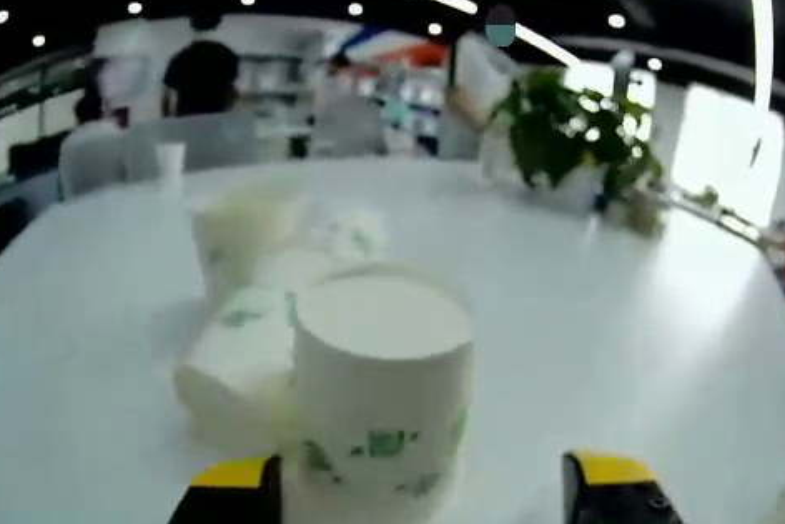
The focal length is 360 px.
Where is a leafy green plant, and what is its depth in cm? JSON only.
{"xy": [564, 130], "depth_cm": 55.6}
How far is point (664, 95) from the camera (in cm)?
341.0
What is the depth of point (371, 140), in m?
2.119
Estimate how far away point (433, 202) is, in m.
0.580
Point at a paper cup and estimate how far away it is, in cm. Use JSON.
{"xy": [383, 355], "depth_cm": 8.0}
